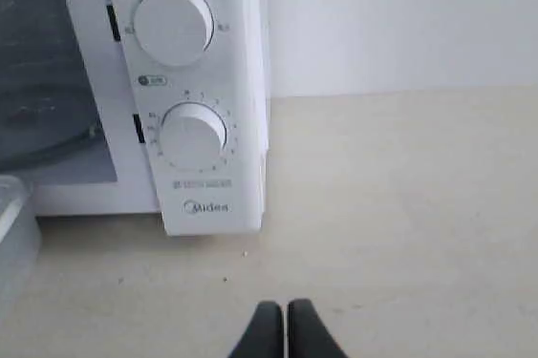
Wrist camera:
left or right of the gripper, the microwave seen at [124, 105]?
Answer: Left!
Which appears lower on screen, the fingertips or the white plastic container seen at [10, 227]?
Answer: In the photo, the fingertips appear lower than the white plastic container seen at [10, 227].
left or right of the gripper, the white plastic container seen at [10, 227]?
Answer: Left!
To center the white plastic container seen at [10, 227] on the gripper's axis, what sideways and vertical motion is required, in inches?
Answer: Aligning the claw with the white plastic container seen at [10, 227] in the gripper frame takes 8.1 inches left and 2.7 inches down.
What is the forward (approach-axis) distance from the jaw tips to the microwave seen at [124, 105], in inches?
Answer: Approximately 10.2 inches.
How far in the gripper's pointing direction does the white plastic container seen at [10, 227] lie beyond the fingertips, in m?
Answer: The white plastic container seen at [10, 227] is 0.234 meters ahead.
